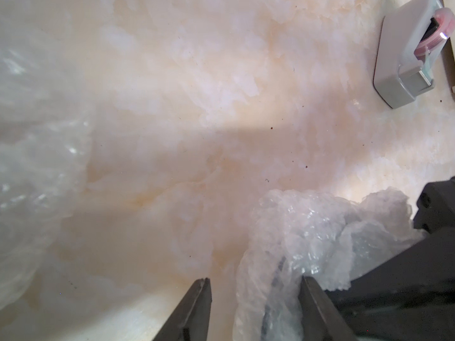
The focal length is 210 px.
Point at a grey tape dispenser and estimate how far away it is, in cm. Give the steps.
Pixel: (407, 53)
Endpoints: (380, 37), (437, 58)
Size in the image = √((437 − 380)² + (58 − 37)²) = 61 px
True size ≈ 6.8 cm
Depth = focal length × true size ÷ size in the image = 210 × 6.8 ÷ 61 = 23.4 cm
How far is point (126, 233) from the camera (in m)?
0.11
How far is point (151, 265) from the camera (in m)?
0.12
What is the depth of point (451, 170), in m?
0.35
